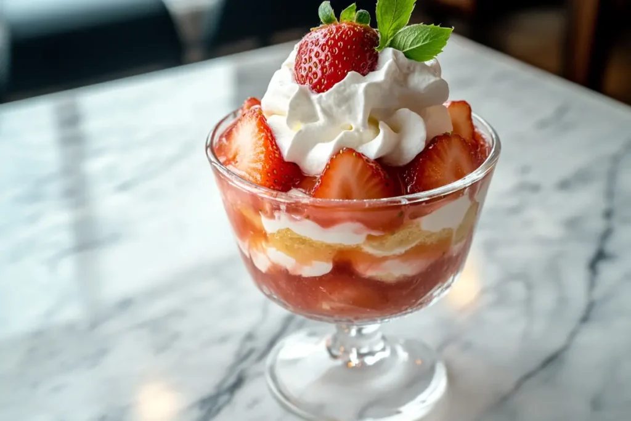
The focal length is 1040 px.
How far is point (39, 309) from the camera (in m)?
0.43
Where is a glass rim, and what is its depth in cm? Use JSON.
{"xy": [360, 203], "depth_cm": 32.4}
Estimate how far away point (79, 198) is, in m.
0.52
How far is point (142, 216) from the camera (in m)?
0.50
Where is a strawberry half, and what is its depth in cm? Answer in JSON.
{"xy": [256, 153], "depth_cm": 35.1}
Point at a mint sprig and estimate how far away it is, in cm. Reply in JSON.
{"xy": [421, 41], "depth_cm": 36.0}
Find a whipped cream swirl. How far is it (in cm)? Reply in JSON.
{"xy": [360, 112], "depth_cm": 35.2}
